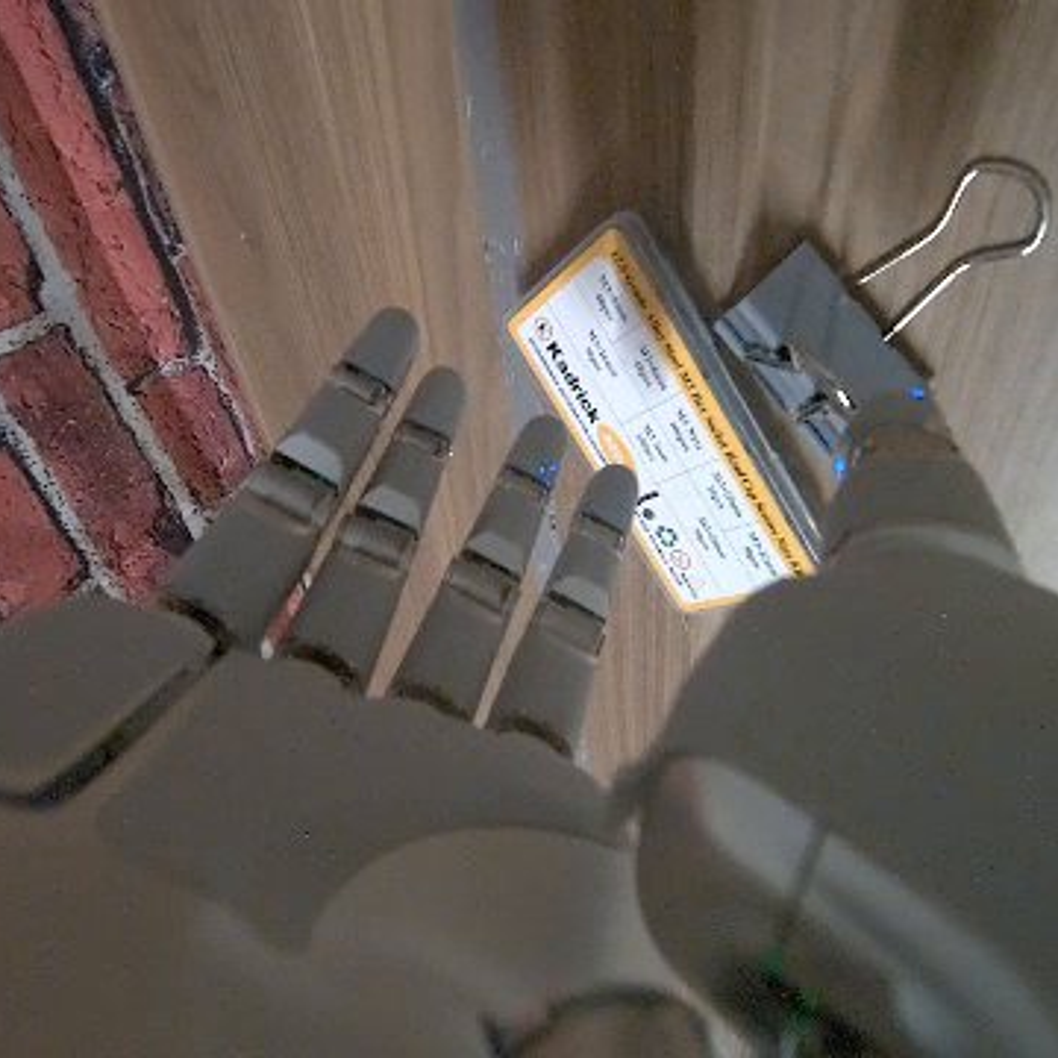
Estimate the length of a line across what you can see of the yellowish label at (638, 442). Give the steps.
Physical size ≈ 4.6 cm
Edge pixels: (599, 466), (712, 398)
Size in the image = √((712 − 599)² + (466 − 398)²) = 132 px
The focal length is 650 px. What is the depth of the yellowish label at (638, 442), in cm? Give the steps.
Distance = focal length × physical size ÷ size in the image = 650 × 4.6 ÷ 132 = 22.7 cm
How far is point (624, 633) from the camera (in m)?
0.32
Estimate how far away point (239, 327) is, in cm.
41.2
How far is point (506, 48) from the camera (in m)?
0.20
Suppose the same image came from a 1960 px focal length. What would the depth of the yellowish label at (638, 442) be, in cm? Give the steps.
Distance = focal length × physical size ÷ size in the image = 1960 × 4.6 ÷ 132 = 68.3 cm
